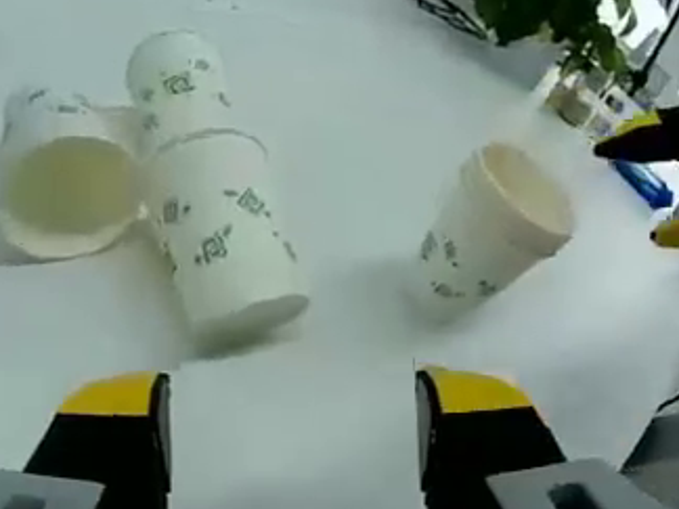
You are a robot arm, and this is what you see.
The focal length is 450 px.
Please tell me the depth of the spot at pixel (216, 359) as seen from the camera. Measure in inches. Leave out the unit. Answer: 8.2
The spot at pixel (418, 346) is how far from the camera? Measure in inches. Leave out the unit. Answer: 10.5
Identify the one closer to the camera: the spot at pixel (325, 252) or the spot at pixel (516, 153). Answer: spot at pixel (516, 153)
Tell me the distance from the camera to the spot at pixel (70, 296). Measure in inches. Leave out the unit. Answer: 7.5
